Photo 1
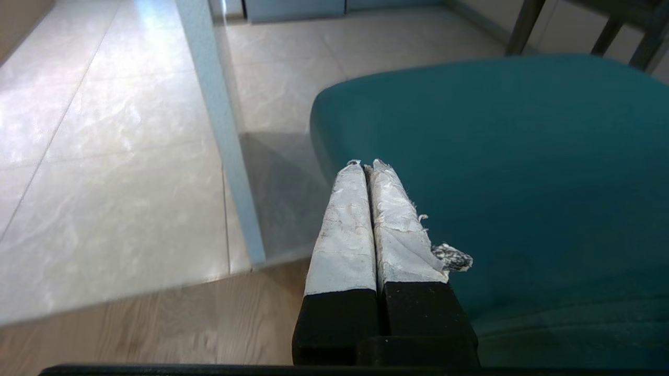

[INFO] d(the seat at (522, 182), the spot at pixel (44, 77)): 2106 millimeters
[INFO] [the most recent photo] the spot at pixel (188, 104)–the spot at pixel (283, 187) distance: 679 millimeters
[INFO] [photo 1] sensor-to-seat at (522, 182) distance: 280 millimeters
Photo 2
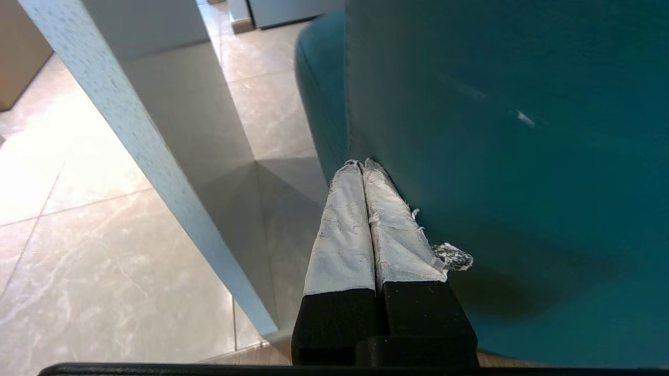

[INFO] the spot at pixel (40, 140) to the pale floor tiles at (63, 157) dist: 221 millimeters
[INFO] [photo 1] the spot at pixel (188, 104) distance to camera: 1480 millimeters
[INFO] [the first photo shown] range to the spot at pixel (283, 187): 1149 millimeters
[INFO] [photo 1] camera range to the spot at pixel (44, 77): 1608 millimeters
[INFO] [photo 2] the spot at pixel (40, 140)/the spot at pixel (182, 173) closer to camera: The spot at pixel (182, 173)
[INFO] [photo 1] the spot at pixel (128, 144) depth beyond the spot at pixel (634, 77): 885 millimeters
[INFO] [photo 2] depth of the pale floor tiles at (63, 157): 1340 millimeters
